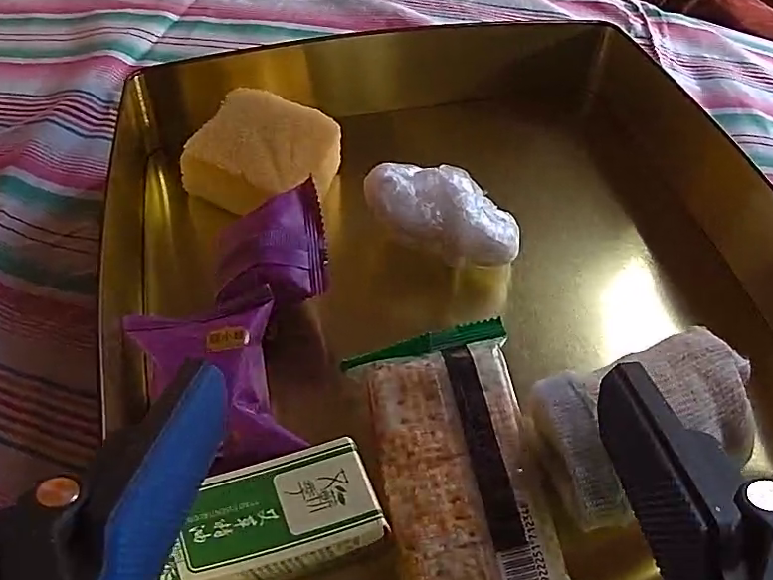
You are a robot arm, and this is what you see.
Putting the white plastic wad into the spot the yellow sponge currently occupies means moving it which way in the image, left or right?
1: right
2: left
2
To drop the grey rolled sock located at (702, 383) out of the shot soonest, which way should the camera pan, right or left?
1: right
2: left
2
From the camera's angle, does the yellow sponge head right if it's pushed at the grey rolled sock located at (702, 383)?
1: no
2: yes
2
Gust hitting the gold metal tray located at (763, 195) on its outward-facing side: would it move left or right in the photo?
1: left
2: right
1
